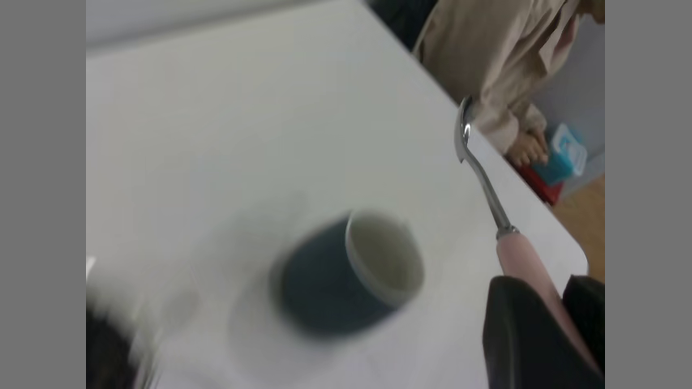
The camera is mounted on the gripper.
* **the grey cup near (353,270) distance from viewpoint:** 334 mm
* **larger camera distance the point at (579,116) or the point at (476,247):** the point at (579,116)
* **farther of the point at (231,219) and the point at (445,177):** the point at (445,177)
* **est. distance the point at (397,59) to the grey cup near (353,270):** 505 mm
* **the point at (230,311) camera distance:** 355 mm
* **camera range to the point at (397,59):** 759 mm
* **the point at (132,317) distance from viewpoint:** 309 mm
